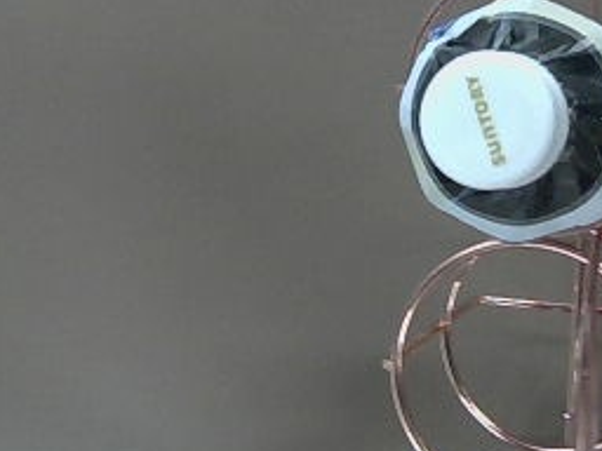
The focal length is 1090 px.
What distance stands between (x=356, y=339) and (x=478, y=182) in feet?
0.645

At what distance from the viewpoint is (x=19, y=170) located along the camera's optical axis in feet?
1.609

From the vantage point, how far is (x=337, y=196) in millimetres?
456

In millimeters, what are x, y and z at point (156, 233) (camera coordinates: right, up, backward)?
(-60, -3, -478)

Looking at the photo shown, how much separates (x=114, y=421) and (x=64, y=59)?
155 mm

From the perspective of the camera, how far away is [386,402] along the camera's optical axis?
1.504 ft

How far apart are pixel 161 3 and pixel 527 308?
0.652 ft

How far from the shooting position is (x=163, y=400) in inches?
19.01

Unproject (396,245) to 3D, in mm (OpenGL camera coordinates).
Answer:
(39, -8, -452)

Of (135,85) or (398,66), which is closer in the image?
(398,66)

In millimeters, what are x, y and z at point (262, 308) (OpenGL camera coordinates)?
(-16, -35, -469)

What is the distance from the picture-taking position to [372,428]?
0.461 meters

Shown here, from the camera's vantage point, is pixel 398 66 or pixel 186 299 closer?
pixel 398 66

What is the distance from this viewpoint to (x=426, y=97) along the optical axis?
275 mm

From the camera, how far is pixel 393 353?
0.453 metres

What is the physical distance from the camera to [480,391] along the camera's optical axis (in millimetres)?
448

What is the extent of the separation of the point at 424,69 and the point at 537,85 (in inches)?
1.35

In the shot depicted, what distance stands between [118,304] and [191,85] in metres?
0.098

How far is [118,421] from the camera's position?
48.9cm

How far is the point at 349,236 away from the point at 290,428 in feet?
0.278
